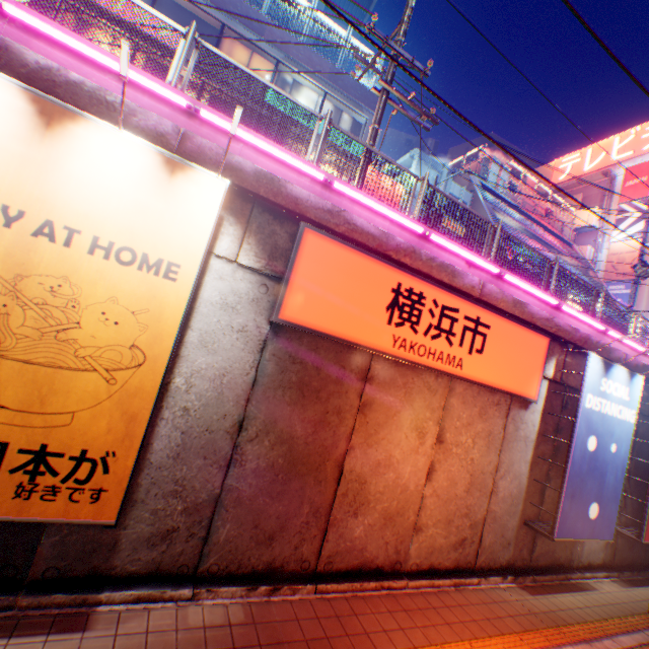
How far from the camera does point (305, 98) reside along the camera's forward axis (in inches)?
685

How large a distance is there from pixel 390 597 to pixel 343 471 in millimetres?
2493

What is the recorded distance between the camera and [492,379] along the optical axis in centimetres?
710

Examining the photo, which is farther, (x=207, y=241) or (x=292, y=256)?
(x=292, y=256)

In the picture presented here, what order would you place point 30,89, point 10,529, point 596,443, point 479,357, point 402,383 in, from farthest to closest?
point 596,443 > point 479,357 > point 402,383 > point 10,529 > point 30,89

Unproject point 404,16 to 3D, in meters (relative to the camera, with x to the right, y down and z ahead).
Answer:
(1.90, -7.33, 7.73)

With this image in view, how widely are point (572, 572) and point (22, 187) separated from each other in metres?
13.6

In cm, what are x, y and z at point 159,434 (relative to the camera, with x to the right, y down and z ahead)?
(-231, 154, 455)

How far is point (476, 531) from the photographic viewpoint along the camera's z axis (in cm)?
724

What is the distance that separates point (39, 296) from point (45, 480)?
1.97 meters

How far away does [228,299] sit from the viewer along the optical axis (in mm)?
4895

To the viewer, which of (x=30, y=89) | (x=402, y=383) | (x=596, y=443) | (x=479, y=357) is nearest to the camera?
(x=30, y=89)

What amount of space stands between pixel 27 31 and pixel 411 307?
21.9 ft

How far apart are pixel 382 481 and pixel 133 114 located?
6967mm

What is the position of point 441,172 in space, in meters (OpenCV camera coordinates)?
(8.23, -10.66, 22.81)

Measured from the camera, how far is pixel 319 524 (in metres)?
5.63

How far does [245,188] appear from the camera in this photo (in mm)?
4762

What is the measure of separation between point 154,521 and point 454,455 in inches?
223

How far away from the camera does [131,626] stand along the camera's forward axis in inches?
158

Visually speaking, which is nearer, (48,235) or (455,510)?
(48,235)

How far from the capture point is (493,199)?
92.1 ft

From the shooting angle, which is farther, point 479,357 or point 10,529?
point 479,357

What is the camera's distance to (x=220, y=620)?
14.6ft
